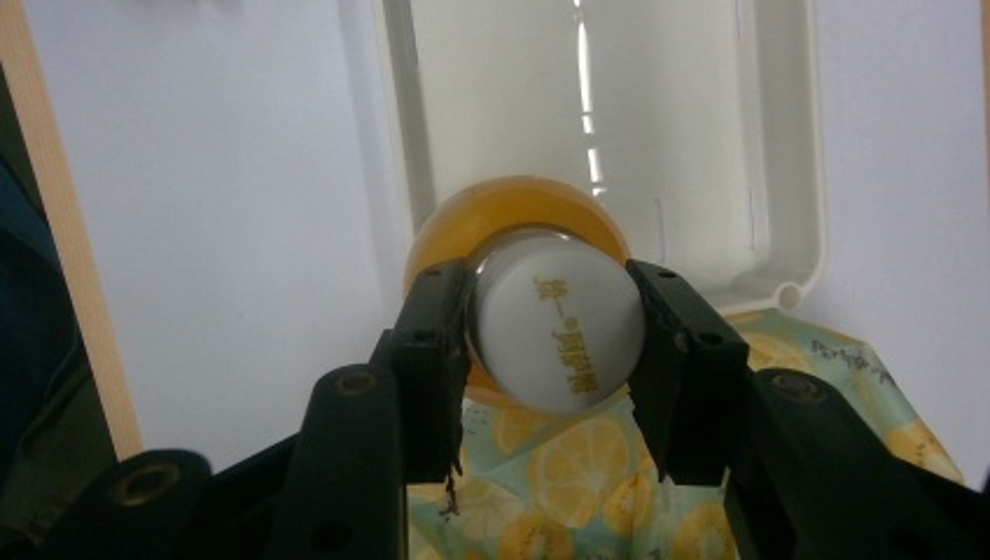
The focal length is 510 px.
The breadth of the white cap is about 3.0 centimetres.
